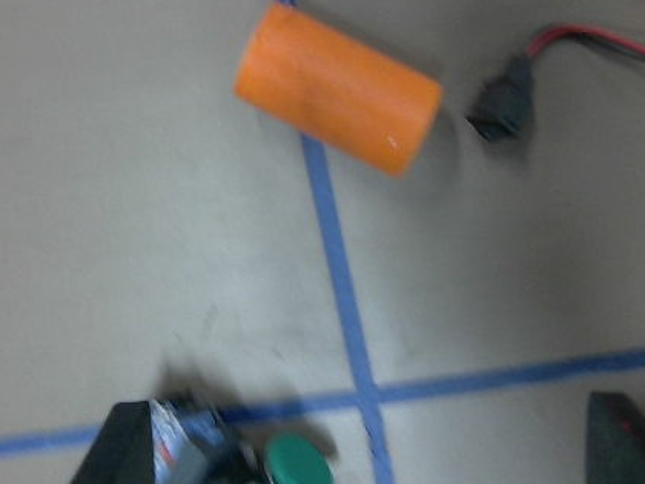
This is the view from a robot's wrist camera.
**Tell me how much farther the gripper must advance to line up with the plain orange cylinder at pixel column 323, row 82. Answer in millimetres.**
147 mm

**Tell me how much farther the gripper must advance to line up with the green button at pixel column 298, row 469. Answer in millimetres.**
166 mm

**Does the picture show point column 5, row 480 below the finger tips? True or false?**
true

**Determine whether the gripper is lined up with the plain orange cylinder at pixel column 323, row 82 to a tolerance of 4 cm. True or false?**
false

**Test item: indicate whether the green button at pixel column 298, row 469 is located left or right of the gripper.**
left

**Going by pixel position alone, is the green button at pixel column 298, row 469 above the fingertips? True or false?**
false

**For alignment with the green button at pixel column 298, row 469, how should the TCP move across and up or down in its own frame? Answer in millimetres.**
17 mm to the left, 109 mm down

